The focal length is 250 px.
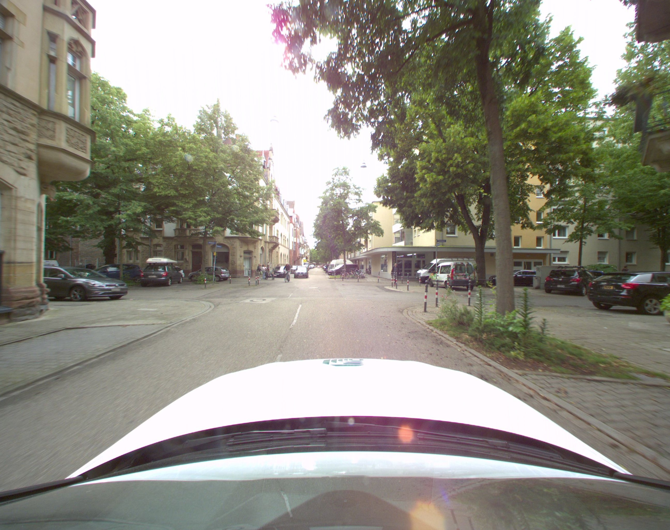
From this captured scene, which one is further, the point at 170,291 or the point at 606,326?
the point at 170,291

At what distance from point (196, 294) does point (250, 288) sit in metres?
2.99

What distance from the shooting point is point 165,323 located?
6657mm

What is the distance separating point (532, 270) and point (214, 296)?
25375mm

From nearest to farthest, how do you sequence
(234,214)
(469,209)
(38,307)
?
(38,307), (234,214), (469,209)

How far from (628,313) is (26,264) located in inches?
715

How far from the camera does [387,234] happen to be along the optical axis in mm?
42487

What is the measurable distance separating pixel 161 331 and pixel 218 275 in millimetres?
20061

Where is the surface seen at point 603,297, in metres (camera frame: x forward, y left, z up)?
(9.18, -9.66, -1.22)

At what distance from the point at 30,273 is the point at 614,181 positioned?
25961 mm

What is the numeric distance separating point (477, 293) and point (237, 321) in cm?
598

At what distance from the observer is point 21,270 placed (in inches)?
241

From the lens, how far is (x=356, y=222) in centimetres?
2956

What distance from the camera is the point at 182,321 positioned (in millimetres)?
6954

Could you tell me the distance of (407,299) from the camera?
37.7 ft

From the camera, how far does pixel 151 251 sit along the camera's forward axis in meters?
28.9

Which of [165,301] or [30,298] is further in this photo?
[165,301]

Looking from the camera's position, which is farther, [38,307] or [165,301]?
[165,301]

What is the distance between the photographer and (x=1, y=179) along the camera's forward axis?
575 cm

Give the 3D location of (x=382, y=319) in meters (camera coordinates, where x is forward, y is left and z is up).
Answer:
(6.80, -1.15, -1.49)

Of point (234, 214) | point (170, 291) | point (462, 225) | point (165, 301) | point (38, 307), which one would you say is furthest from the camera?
point (234, 214)

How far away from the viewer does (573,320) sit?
6719 millimetres

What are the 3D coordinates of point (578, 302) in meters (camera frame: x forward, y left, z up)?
(11.57, -11.00, -1.76)
